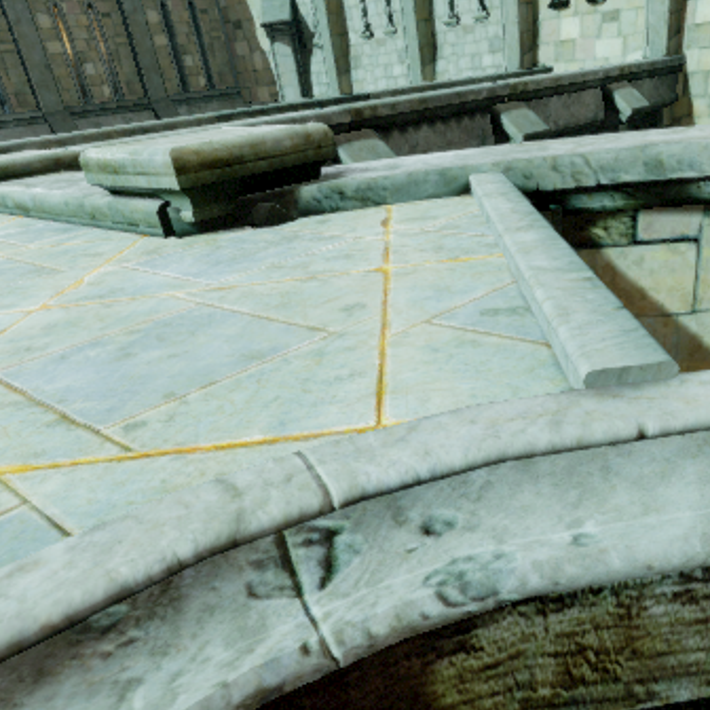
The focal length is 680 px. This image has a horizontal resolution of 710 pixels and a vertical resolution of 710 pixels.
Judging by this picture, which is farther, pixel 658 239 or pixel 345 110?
pixel 345 110

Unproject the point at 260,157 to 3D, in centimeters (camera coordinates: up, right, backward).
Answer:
(90, -42, -358)

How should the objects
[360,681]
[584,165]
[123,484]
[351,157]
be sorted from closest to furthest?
[360,681] < [123,484] < [584,165] < [351,157]

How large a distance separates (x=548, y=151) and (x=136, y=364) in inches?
107

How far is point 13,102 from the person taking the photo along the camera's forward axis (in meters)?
21.8

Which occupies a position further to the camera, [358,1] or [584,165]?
[358,1]

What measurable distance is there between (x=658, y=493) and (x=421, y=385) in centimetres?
57

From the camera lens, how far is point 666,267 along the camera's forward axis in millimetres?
3739

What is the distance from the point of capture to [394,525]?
1081 millimetres

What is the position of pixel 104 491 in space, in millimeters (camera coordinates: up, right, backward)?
(-257, -444, -1276)

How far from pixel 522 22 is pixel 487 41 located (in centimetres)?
144

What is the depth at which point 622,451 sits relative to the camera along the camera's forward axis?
1.09 metres

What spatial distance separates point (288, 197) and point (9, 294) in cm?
135

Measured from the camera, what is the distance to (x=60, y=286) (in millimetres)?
2929

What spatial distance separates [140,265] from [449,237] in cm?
130

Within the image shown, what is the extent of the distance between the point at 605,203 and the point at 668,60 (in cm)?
1234

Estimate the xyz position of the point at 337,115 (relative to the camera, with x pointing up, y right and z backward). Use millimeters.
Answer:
(2794, -130, -8993)

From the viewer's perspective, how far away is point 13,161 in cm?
577

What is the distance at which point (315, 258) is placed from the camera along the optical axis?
9.10ft

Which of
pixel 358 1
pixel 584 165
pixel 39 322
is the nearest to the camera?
pixel 39 322

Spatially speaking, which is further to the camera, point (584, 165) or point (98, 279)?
point (584, 165)

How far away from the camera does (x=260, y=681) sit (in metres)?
0.95

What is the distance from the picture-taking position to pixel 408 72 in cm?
1951
